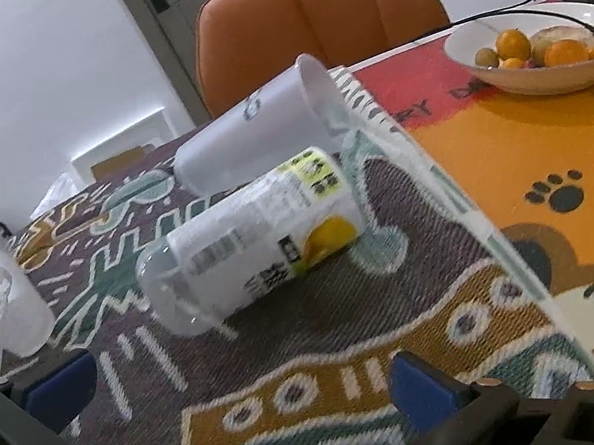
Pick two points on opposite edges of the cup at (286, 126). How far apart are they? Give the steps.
True size ≈ 15.5 cm
Edge pixels: (196, 195), (338, 88)
Apparent size = √((338 − 196)² + (195 − 88)²) = 178 px
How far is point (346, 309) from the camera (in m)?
0.235
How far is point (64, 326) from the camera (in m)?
0.364
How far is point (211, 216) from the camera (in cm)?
25.4
